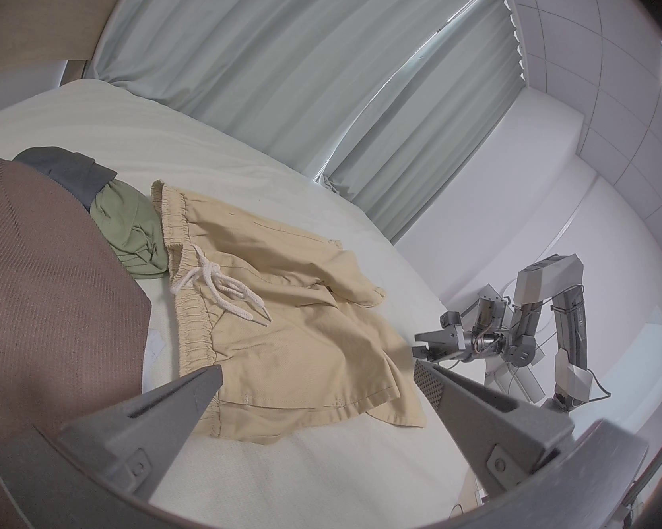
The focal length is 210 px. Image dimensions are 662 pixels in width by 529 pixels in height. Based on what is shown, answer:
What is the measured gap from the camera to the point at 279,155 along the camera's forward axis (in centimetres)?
112.8

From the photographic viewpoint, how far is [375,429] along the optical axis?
0.223 meters

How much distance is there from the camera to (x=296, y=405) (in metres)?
0.169

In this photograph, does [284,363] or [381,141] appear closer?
[284,363]

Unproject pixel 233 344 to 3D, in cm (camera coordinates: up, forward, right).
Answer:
(-7.3, 16.8, -8.8)

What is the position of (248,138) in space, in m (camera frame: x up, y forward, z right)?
(0.693, 0.963, -0.443)

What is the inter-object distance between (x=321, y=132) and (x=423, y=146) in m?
0.954

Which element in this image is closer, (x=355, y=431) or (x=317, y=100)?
(x=355, y=431)

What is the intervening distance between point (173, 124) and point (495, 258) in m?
2.796

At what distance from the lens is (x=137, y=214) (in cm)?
16.5

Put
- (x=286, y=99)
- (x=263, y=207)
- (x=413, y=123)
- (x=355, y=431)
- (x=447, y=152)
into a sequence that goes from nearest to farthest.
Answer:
(x=355, y=431)
(x=263, y=207)
(x=286, y=99)
(x=413, y=123)
(x=447, y=152)

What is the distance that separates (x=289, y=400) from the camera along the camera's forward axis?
16.8cm

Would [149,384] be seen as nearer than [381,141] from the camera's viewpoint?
Yes

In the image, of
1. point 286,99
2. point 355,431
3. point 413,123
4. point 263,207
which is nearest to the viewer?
point 355,431

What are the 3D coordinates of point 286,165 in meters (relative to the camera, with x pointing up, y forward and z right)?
(0.593, 1.139, -0.260)

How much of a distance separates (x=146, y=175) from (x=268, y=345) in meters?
0.346

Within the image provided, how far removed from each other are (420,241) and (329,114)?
5.471 feet

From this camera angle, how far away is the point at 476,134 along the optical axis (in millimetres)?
1611

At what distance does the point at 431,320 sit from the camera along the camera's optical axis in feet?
2.370

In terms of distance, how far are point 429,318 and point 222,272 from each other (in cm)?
71.8

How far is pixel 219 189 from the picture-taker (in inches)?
15.32

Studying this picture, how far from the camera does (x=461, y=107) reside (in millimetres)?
1320

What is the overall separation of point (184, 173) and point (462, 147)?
7.575ft
